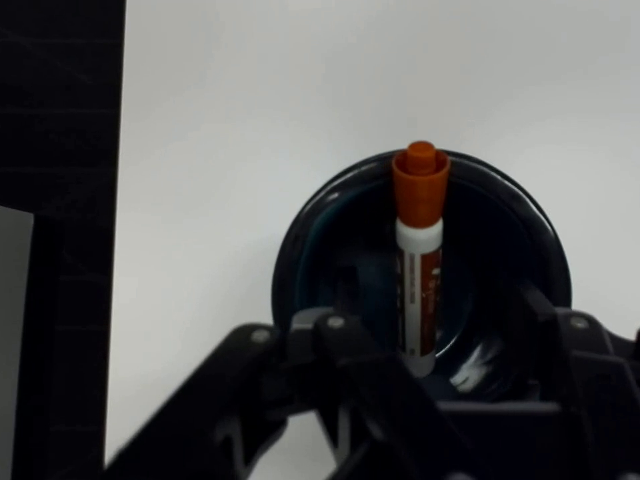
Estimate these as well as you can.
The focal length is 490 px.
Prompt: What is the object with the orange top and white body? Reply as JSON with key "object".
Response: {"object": "marker"}

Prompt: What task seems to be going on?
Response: Moving a marker into or out of a bowl

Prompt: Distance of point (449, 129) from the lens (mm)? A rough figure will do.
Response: 263

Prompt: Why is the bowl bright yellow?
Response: The bowl isn't yellow; it is dark, close to black or navy.

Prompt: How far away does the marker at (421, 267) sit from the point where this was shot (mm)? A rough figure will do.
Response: 183

